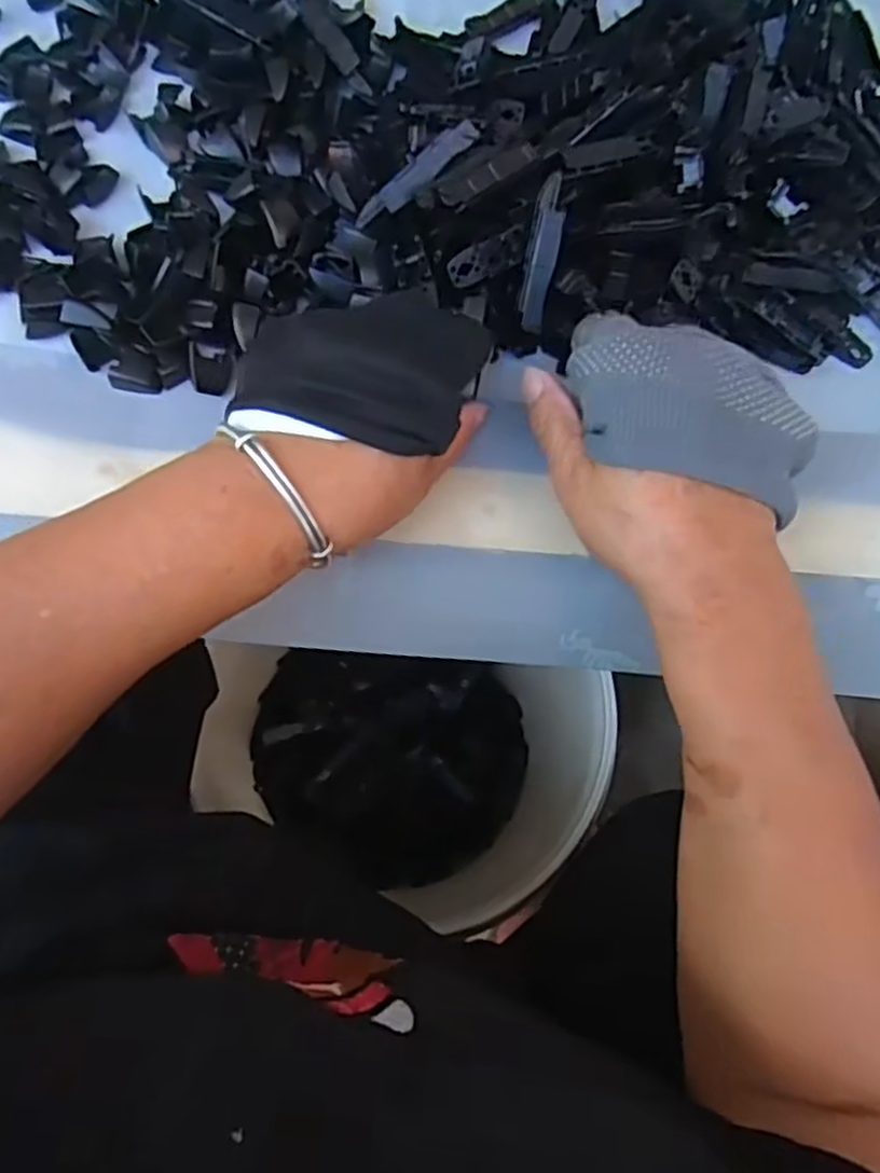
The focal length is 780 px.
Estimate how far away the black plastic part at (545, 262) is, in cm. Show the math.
Opposite edges: (558, 170), (526, 332)
Physical span: about 7.3 cm
Apparent span = sqrt((558 - 526)^2 + (332 - 170)^2) = 165 px
Depth = focal length * physical span / apparent span = 780 * 7.3 / 165 = 34.5 cm
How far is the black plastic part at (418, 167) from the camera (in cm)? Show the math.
Opposite edges: (359, 229), (472, 124)
Physical span: about 6.8 cm
Apparent span = sqrt((472 - 359)^2 + (229 - 124)^2) = 154 px
Depth = focal length * physical span / apparent span = 780 * 6.8 / 154 = 34.4 cm
